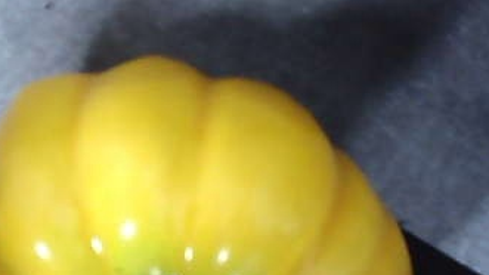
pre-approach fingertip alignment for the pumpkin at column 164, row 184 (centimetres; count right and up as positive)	-0.1, 2.9
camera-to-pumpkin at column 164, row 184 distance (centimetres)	8.9
